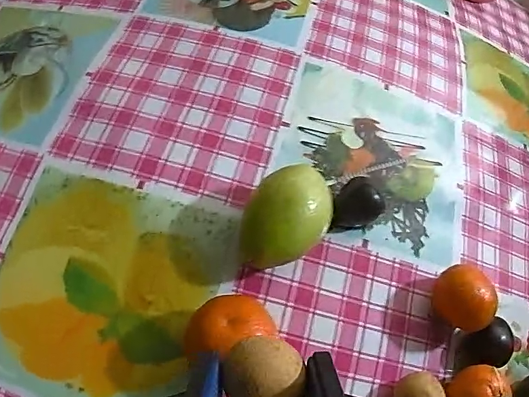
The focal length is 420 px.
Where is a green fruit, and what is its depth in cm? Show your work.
Pixel: (287, 213)
Endpoints: (254, 266), (315, 171)
Span in the image = √((315 − 254)² + (266 − 171)²) = 113 px
Actual span ≈ 5.3 cm
Depth = focal length × actual span ÷ span in the image = 420 × 5.3 ÷ 113 = 19.7 cm
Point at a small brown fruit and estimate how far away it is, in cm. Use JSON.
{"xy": [261, 370], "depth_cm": 10.8}
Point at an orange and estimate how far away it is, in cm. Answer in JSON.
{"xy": [464, 296], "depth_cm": 18.8}
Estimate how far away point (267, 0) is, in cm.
27.5
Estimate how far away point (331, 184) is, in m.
0.23
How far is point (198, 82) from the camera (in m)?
0.24
